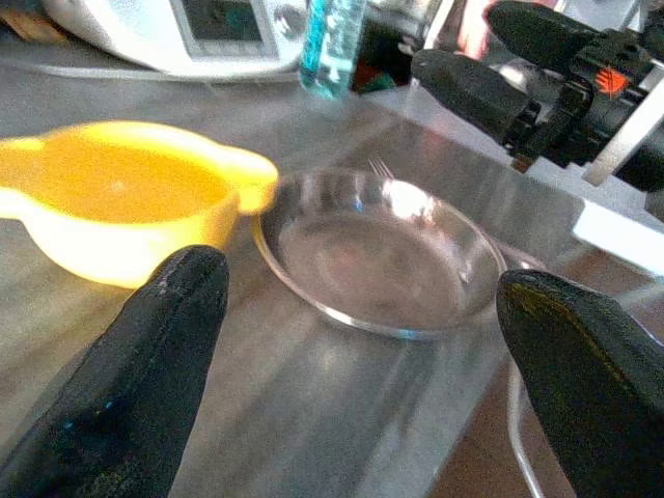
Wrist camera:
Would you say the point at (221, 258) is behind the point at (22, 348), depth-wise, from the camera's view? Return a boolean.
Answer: false
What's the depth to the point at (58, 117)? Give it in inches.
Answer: roughly 13.7 inches
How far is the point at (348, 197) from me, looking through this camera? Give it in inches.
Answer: roughly 12.4 inches
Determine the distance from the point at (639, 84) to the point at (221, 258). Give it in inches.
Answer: roughly 8.6 inches
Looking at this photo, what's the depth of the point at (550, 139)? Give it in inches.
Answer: roughly 8.6 inches
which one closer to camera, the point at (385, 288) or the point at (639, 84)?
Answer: the point at (639, 84)
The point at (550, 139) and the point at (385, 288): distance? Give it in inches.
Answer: roughly 4.9 inches
